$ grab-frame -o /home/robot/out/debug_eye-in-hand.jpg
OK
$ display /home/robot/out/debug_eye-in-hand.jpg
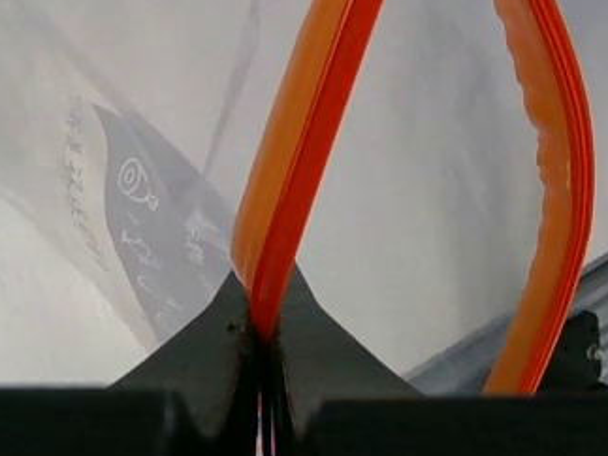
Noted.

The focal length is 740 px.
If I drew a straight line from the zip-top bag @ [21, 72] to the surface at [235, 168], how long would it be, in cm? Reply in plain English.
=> Estimated: 13.8 cm.
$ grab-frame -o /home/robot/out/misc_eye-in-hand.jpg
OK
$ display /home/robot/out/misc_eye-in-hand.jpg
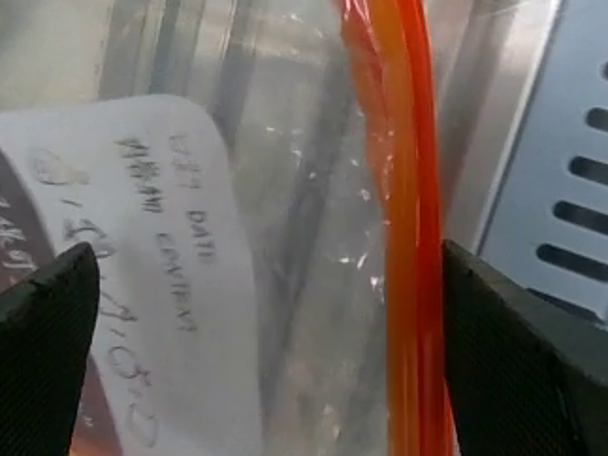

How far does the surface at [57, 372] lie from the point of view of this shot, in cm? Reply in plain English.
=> Estimated at 12.1 cm.
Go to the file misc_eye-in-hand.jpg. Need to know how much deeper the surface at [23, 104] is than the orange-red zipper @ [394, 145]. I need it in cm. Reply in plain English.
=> My estimate is 9.3 cm.
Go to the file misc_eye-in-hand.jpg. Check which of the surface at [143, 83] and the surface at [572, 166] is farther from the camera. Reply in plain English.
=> Looks like the surface at [143, 83].
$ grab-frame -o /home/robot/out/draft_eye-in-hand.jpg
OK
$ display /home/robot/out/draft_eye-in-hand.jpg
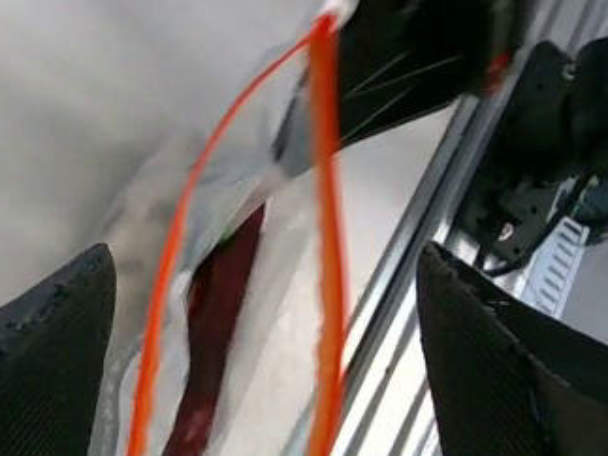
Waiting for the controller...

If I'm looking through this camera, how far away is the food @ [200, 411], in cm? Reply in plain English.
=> Estimated at 43.0 cm.
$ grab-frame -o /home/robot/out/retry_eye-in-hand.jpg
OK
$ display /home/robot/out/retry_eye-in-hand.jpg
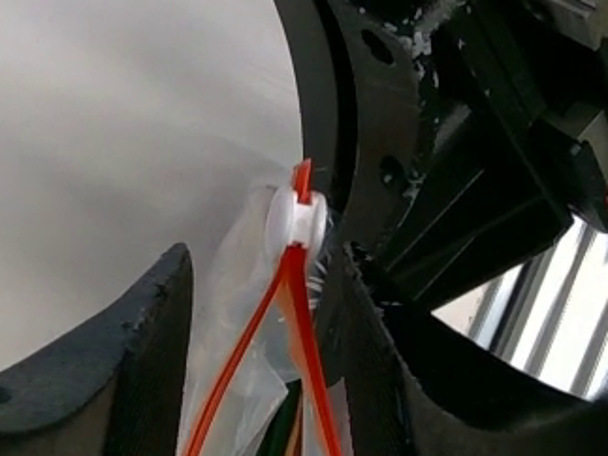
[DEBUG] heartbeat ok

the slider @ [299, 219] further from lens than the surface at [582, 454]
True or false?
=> true
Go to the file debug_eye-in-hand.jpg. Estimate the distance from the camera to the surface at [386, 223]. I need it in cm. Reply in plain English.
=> Estimated at 52.4 cm.
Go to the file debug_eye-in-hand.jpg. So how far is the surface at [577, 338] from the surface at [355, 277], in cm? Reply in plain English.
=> Best guess: 26.2 cm.
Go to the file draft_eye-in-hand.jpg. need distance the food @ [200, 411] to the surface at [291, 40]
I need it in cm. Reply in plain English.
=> Roughly 26.4 cm.
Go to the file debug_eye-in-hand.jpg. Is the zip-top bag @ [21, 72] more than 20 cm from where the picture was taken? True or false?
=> true
